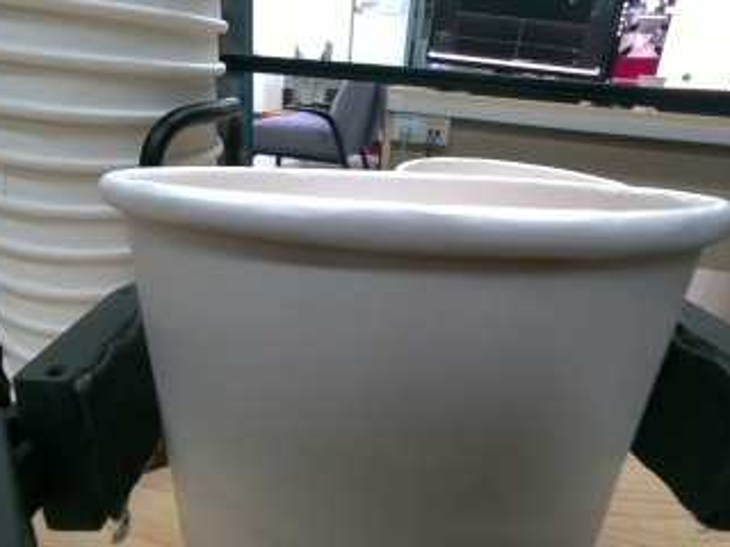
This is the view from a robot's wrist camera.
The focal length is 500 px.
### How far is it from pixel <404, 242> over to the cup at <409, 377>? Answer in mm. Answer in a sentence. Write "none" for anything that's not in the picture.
The Euclidean distance from pixel <404, 242> to the cup at <409, 377> measures 15 millimetres.

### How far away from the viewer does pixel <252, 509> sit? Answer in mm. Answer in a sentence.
The camera sees pixel <252, 509> at a depth of 63 millimetres.

